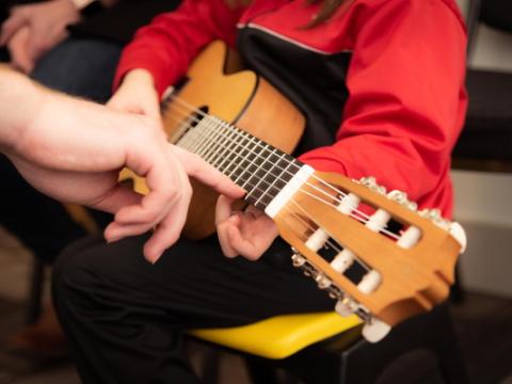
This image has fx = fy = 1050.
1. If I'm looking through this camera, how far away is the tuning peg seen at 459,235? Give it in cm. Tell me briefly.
The distance between the lens and the tuning peg seen at 459,235 is 75.5 cm.
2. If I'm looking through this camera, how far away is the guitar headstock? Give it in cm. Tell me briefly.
The distance between the lens and the guitar headstock is 74.7 cm.
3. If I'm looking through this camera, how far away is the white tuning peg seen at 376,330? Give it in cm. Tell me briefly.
The distance between the lens and the white tuning peg seen at 376,330 is 76.4 cm.
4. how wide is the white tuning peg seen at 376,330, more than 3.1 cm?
No.
